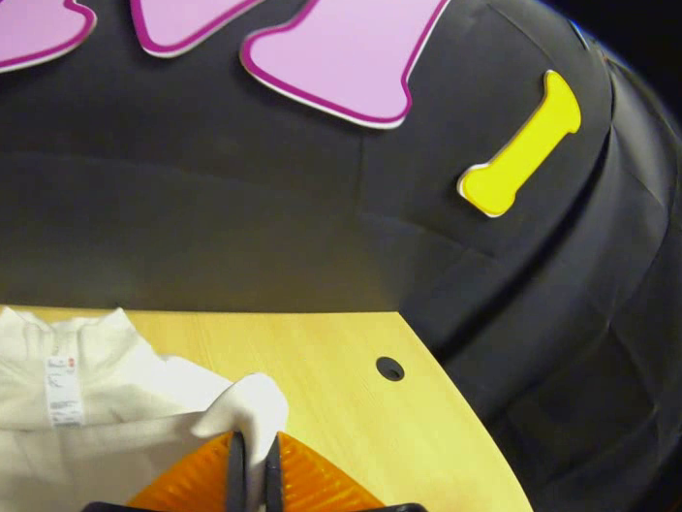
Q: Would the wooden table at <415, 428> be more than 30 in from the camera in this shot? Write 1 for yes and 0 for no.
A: 0
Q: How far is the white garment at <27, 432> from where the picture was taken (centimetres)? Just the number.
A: 11.7
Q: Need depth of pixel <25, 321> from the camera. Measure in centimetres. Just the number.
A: 20.5
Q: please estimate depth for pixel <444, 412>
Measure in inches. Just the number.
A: 17.6
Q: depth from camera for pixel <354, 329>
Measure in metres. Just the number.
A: 0.540
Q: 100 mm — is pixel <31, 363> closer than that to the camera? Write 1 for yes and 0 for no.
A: 0
